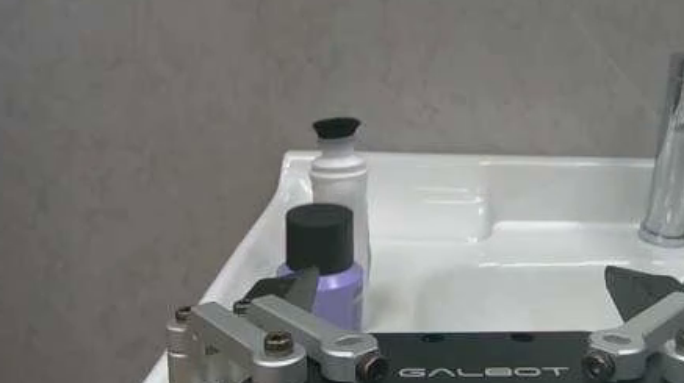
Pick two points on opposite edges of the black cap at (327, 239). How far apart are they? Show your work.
True size: about 3.2 cm
Opposite edges: (287, 239), (352, 239)
Apparent size = 352 - 287 = 65 px
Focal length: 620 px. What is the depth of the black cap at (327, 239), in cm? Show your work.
Distance from the camera = focal length * true size / apparent size = 620 * 3.2 / 65 = 30.5 cm
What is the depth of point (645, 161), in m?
0.669
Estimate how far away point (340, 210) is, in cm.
31.5
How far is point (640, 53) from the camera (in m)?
0.656
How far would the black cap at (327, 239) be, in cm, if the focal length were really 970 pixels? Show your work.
Distance from the camera = focal length * true size / apparent size = 970 * 3.2 / 65 = 47.8 cm
